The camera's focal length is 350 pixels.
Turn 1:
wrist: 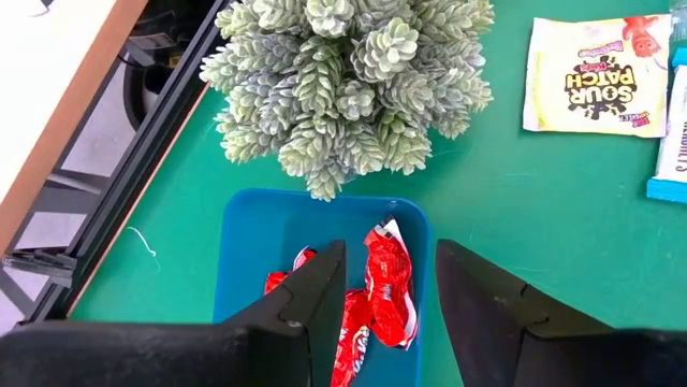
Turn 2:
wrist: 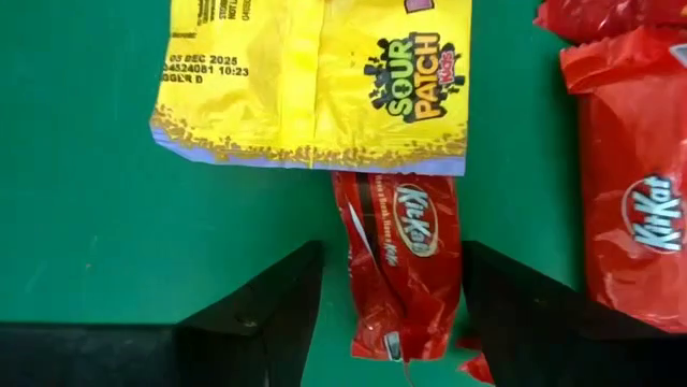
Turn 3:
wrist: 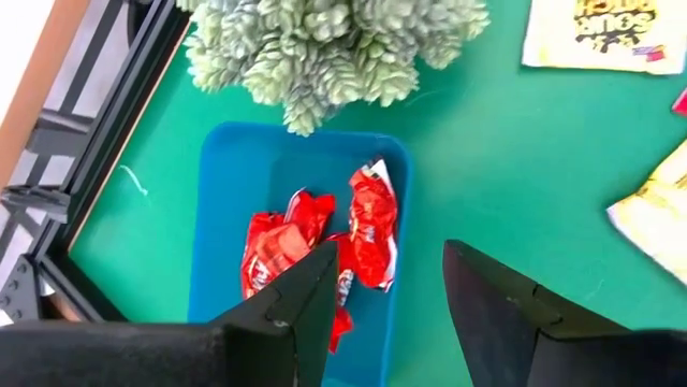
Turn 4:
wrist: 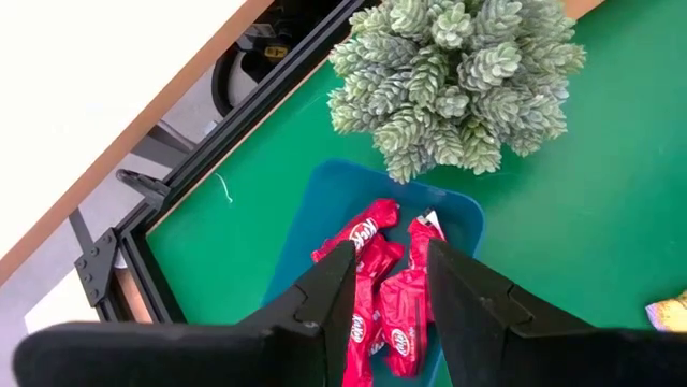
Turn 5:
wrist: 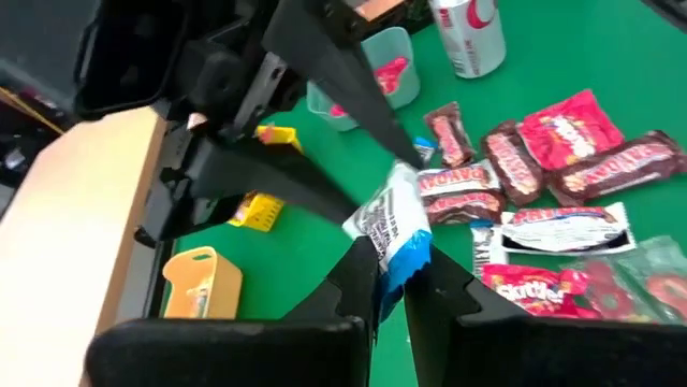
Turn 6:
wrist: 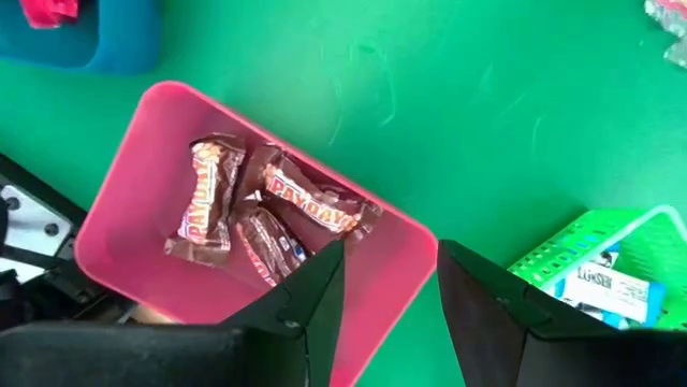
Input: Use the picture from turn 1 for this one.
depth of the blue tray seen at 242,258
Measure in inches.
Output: 9.1
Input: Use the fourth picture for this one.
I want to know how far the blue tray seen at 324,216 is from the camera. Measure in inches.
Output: 11.1
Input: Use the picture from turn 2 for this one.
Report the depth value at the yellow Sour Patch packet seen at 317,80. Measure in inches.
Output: 3.3
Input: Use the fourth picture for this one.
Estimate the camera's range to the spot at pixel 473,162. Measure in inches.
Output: 7.7
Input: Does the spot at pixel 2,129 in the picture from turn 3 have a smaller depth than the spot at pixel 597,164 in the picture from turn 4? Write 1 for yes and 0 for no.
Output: 0
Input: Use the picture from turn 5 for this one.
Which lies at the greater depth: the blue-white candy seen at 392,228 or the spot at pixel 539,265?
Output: spot at pixel 539,265
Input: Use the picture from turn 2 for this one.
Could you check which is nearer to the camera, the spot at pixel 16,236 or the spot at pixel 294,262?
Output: spot at pixel 294,262
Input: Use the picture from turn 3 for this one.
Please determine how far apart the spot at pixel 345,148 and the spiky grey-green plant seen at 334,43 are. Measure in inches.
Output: 3.3
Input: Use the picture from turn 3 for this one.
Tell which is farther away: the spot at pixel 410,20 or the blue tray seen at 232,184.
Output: blue tray seen at 232,184
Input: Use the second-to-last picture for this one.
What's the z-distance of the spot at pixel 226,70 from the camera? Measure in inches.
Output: 5.6
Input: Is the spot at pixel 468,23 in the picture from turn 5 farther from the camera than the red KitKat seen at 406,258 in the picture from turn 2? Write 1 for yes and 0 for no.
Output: 1
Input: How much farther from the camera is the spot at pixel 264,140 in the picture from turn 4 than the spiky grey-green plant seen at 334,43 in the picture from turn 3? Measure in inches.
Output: 8.3
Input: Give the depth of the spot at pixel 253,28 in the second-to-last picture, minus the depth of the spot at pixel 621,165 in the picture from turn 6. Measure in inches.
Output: -4.6
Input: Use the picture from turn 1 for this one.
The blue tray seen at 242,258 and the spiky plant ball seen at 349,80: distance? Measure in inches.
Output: 5.5
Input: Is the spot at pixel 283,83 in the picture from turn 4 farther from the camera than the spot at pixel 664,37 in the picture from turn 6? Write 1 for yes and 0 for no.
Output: 1
